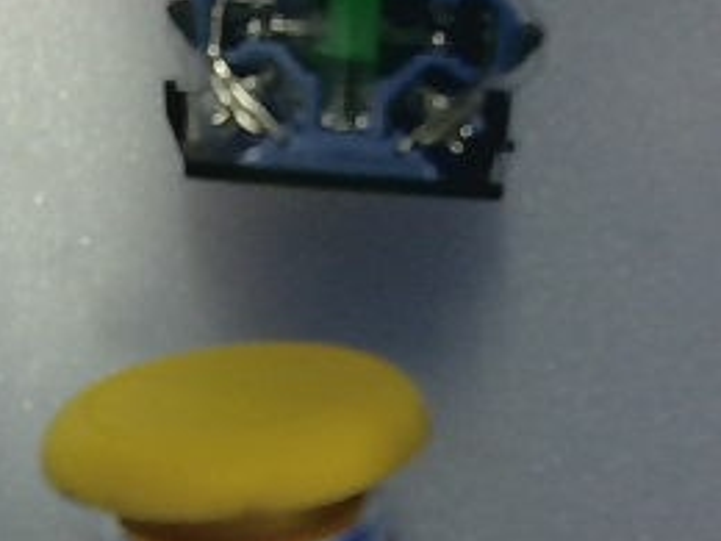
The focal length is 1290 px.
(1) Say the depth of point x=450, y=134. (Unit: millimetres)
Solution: 131 mm.
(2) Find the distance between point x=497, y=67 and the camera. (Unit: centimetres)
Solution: 13 cm.
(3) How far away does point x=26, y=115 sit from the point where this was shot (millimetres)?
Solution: 154 mm.
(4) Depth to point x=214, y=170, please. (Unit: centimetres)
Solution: 13 cm.
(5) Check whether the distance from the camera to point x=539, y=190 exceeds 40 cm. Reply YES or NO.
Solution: NO.
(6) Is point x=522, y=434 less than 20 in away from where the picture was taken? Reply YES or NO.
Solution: YES.
